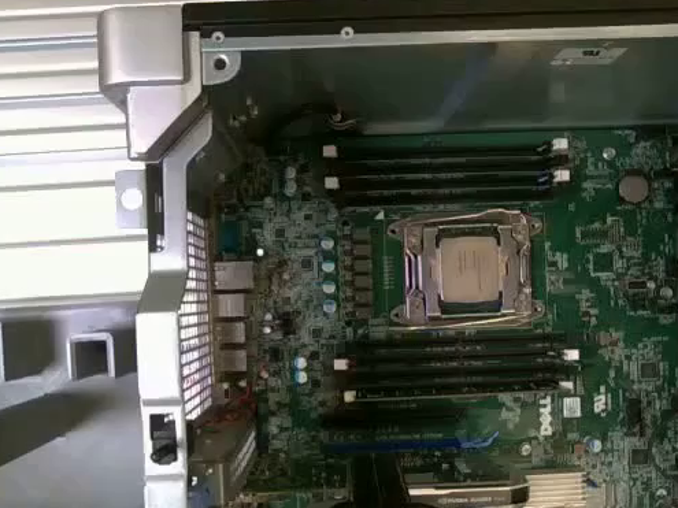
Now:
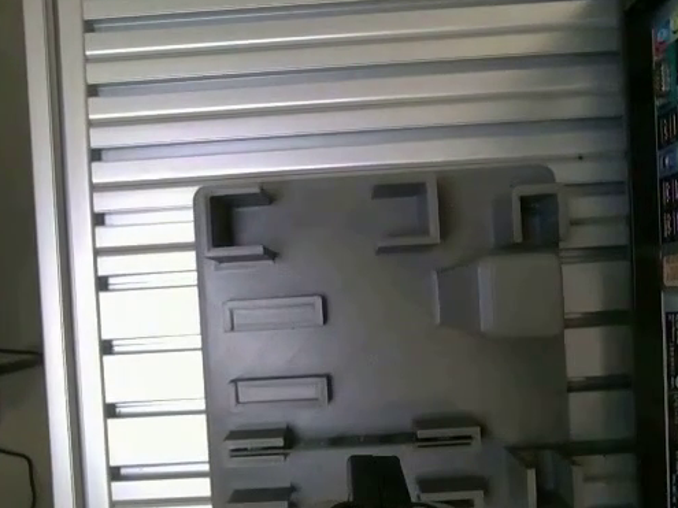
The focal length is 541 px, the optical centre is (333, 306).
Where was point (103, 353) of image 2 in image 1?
out of view
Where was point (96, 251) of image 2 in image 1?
out of view
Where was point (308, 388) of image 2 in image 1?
out of view
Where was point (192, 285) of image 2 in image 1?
out of view
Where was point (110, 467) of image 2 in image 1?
out of view
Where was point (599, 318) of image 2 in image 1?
hidden
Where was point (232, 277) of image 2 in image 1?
out of view
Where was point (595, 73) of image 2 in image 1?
hidden
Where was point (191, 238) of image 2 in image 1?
out of view
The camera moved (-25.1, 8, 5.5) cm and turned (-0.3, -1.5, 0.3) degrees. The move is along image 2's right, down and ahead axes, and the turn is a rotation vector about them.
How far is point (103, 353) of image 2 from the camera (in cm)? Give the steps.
Same point in image 1: out of view, so can't triangulate
Estimated depth: about 33.6 cm
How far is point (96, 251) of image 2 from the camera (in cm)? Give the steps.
Same point in image 1: out of view, so can't triangulate
Estimated depth: about 33.6 cm
